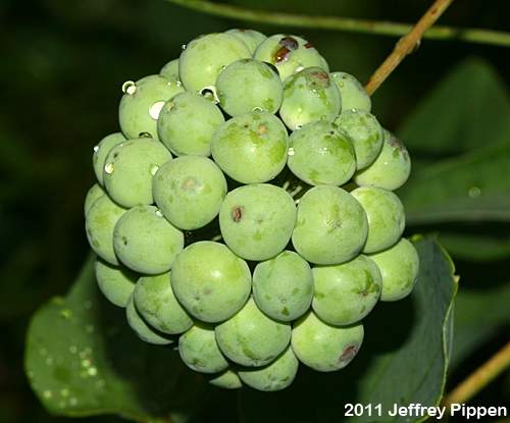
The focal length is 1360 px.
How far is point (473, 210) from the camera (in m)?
0.22
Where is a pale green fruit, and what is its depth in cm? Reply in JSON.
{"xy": [210, 281], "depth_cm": 16.2}
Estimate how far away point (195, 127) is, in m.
0.17
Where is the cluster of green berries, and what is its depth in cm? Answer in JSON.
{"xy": [250, 210], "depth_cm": 16.2}
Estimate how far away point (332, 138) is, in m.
0.17
